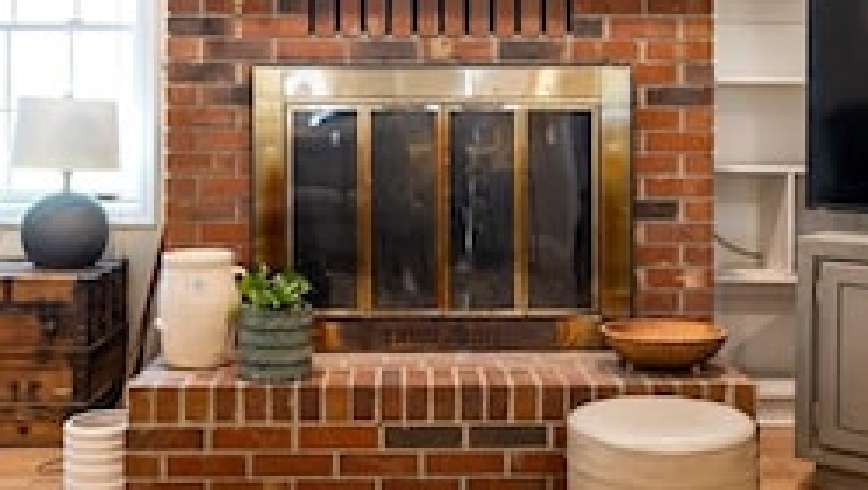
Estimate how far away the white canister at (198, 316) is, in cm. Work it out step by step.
Endpoints: (198, 247), (198, 370)
Real size ≈ 34.4 cm
Size in the image = 370 - 247 = 123 px
Focal length ≈ 1040 px
Distance = focal length * real size / size in the image = 1040 * 34.4 / 123 = 290.9 cm
